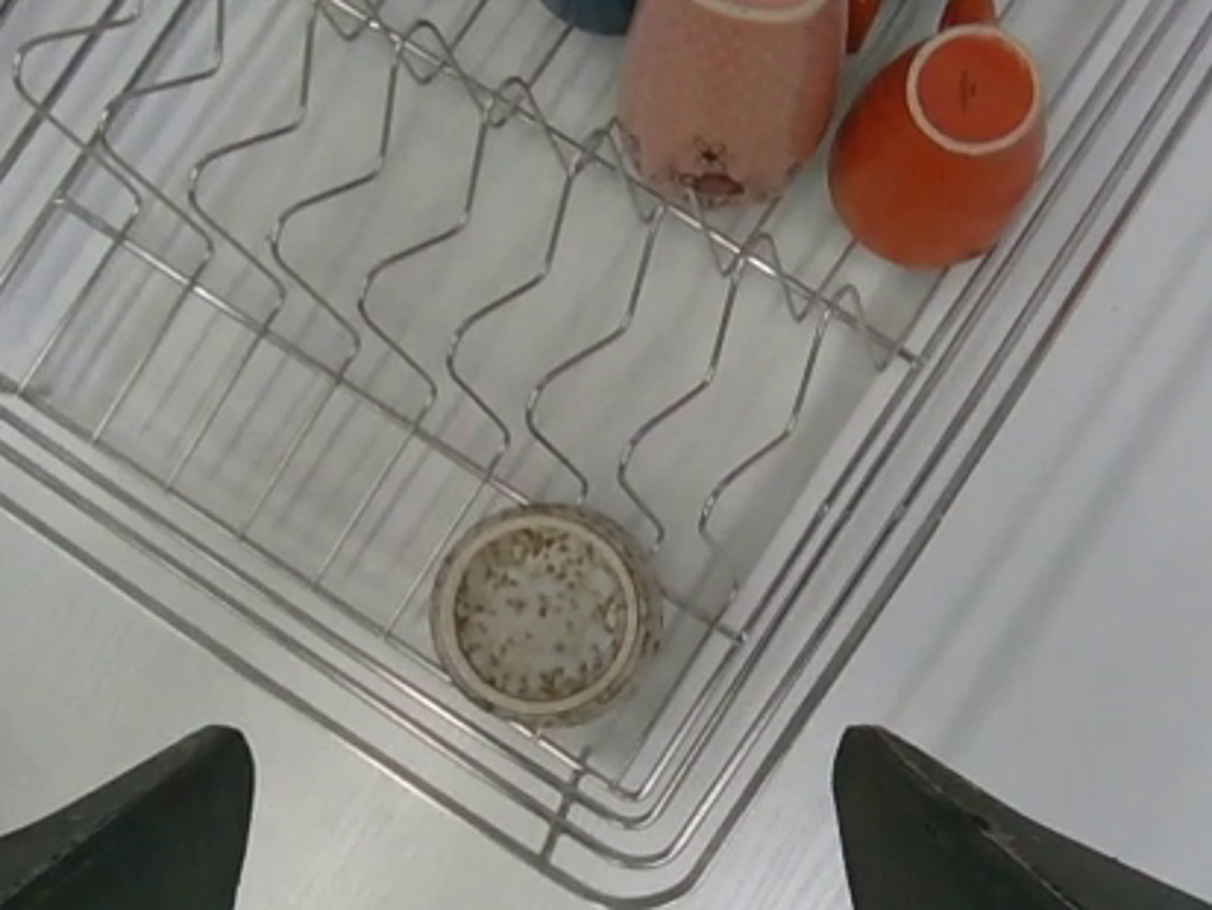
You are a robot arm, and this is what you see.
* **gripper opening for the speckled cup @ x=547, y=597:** 6.7 cm
